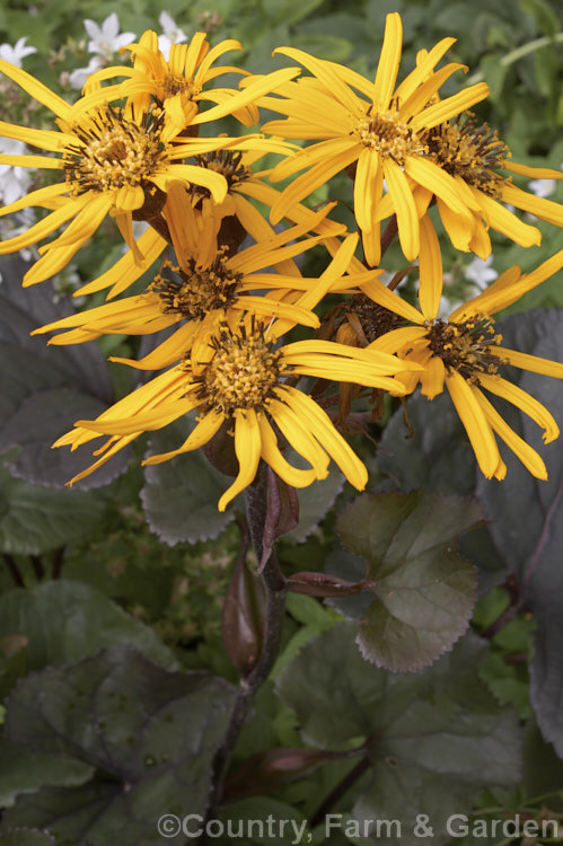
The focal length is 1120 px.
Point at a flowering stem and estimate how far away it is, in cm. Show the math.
Position in the image: (267, 648)
Endpoints: (203, 840), (264, 468)
Size in the image = √((264 − 203)² + (840 − 468)²) = 377 px
Actual size ≈ 9.9 cm
Distance from the camera = focal length × actual size ÷ size in the image = 1120 × 9.9 ÷ 377 = 29.4 cm
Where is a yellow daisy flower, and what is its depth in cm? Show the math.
Position in the image: (247, 404)
Endpoints: (54, 444), (403, 390)
Size in the image = √((403 − 54)² + (444 − 390)²) = 353 px
Actual size ≈ 7.6 cm
Distance from the camera = focal length × actual size ÷ size in the image = 1120 × 7.6 ÷ 353 = 24.1 cm
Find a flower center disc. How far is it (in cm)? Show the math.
Position in the image: (113, 152)
Endpoints: (66, 172), (160, 131)
Size in the image = √((160 − 66)² + (172 − 131)²) = 103 px
Actual size ≈ 2.2 cm
Distance from the camera = focal length × actual size ÷ size in the image = 1120 × 2.2 ÷ 103 = 23.9 cm
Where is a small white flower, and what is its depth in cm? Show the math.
Position in the image: (107, 36)
Endpoints: (87, 33), (133, 40)
Size in the image = √((133 − 87)² + (40 − 33)²) = 47 px
Actual size ≈ 1.7 cm
Distance from the camera = focal length × actual size ÷ size in the image = 1120 × 1.7 ÷ 47 = 40.5 cm
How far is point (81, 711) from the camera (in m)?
0.357
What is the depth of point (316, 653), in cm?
35.6
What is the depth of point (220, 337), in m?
0.255
